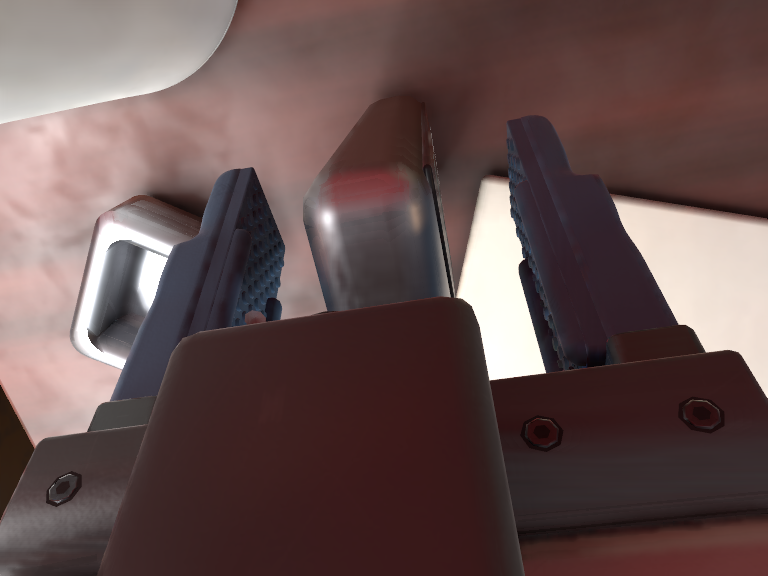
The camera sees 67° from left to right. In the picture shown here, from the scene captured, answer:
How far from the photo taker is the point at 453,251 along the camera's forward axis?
27.1 centimetres

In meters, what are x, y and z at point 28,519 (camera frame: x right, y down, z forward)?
(-0.045, 0.029, 0.073)

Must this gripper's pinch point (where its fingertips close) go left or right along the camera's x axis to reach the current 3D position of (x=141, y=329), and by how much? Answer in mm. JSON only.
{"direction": "left", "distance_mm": 47}

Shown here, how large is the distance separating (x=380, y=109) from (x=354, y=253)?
0.346 feet

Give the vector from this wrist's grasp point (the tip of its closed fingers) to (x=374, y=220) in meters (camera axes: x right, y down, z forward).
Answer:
(-0.002, 0.014, -0.050)

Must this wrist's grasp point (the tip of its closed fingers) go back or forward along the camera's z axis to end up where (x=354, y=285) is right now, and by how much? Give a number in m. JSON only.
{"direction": "back", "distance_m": 0.045}

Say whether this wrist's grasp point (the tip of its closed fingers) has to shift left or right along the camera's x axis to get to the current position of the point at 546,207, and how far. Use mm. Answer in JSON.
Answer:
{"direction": "right", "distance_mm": 31}

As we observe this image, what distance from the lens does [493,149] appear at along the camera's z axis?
0.25m

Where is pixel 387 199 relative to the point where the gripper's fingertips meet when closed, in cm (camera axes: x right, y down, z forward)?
(0.0, 1.1, -5.1)

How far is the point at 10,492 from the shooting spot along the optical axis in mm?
561

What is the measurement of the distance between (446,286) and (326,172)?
3.3cm

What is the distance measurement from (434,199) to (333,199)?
0.02 m

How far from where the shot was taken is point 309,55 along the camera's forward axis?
0.24m

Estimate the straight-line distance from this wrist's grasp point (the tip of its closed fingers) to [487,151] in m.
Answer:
0.11

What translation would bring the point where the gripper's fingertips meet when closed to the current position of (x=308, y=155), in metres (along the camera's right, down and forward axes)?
(-0.034, -0.032, 0.101)

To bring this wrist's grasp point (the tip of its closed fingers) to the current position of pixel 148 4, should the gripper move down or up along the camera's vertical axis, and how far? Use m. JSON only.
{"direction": "up", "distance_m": 0.052}

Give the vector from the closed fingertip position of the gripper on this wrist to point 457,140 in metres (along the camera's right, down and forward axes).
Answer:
(0.031, -0.037, 0.095)

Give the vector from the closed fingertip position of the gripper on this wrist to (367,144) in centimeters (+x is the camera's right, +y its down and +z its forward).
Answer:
(-0.4, -0.6, -2.5)

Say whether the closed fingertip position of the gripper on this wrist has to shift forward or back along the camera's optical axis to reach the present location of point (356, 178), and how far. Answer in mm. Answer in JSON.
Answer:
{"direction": "back", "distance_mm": 49}

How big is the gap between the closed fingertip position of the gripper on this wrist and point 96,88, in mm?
92
